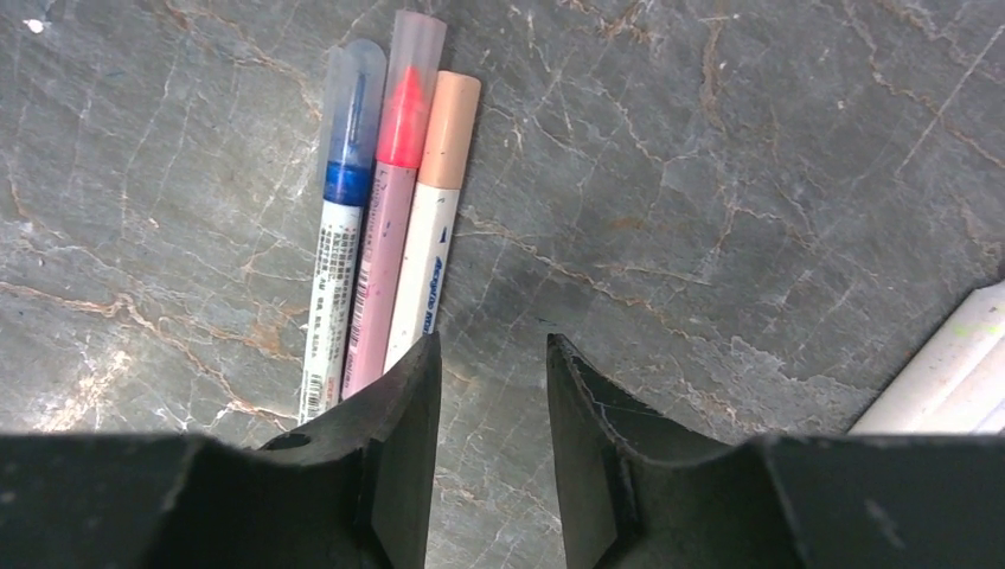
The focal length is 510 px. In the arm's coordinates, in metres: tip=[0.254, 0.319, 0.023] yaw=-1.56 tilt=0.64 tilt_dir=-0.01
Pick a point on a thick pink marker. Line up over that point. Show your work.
Thick pink marker: pixel (420, 30)
Where the gripper would land: (494, 327)
Error right in the picture: about -0.019 m
Error up in the picture: about 0.085 m
Picture right, in the arm's axes = (cos(yaw), sin(yaw)) = (cos(-1.56), sin(-1.56)) = (0.011, -1.000)
Picture up, in the arm's axes = (-sin(yaw), cos(yaw)) = (1.000, 0.011)
Move = error right * picture right + error up * picture up = -0.019 * (0.011, -1.000) + 0.085 * (1.000, 0.011) = (0.085, 0.020) m
Goal = tip + move = (0.254, 0.319) + (0.085, 0.020) = (0.339, 0.339) m
Length of the move = sqrt(0.085^2 + 0.020^2) = 0.087 m
Lined up before the move (within 0.02 m)? 0.087 >= 0.02, so no
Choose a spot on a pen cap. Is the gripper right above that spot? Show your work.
Pen cap: pixel (459, 88)
Where the gripper would land: (494, 327)
Error right in the picture: about -0.009 m
Error up in the picture: about 0.071 m
Picture right, in the arm's axes = (cos(yaw), sin(yaw)) = (cos(-1.56), sin(-1.56)) = (0.011, -1.000)
Picture up, in the arm's axes = (-sin(yaw), cos(yaw)) = (1.000, 0.011)
Move = error right * picture right + error up * picture up = -0.009 * (0.011, -1.000) + 0.071 * (1.000, 0.011) = (0.071, 0.010) m
Goal = tip + move = (0.254, 0.319) + (0.071, 0.010) = (0.325, 0.329) m
Length of the move = sqrt(0.071^2 + 0.010^2) = 0.072 m
Lined up (within 0.02 m)? 0.072 >= 0.02, so no
